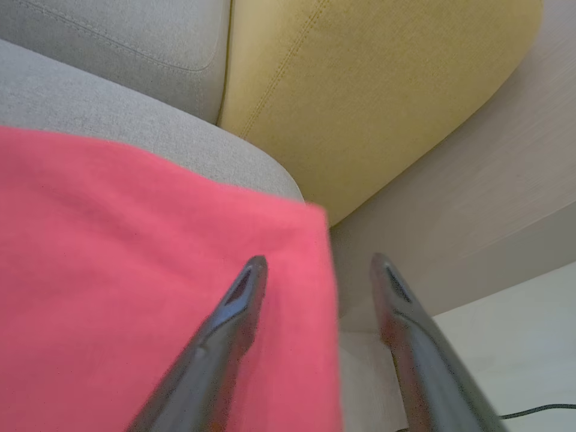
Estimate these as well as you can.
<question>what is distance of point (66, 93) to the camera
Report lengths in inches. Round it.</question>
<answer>roughly 10 inches</answer>
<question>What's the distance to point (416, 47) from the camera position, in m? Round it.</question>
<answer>roughly 0.34 meters</answer>
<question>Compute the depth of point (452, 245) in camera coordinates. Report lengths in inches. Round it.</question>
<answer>roughly 17 inches</answer>
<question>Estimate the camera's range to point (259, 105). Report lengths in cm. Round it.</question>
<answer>roughly 42 centimeters</answer>
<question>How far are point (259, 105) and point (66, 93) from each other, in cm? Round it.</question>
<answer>roughly 23 centimeters</answer>
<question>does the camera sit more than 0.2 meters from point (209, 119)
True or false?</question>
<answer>true</answer>
